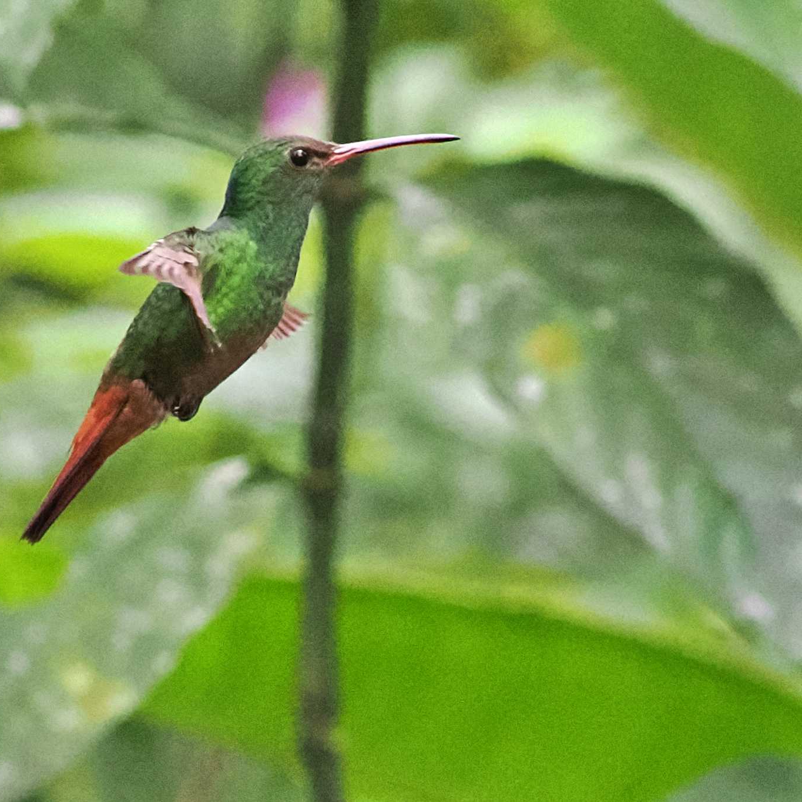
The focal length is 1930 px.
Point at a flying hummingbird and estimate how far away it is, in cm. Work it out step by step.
Location: (207, 303)
Edge pixels: (26, 537), (387, 137)
Span in the image = sqrt((387 - 26)^2 + (537 - 137)^2) = 539 px
Real span ≈ 9.5 cm
Depth = focal length * real span / span in the image = 1930 * 9.5 / 539 = 34.0 cm
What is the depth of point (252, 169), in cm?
36.0
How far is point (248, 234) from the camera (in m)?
0.353
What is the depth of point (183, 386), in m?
0.336
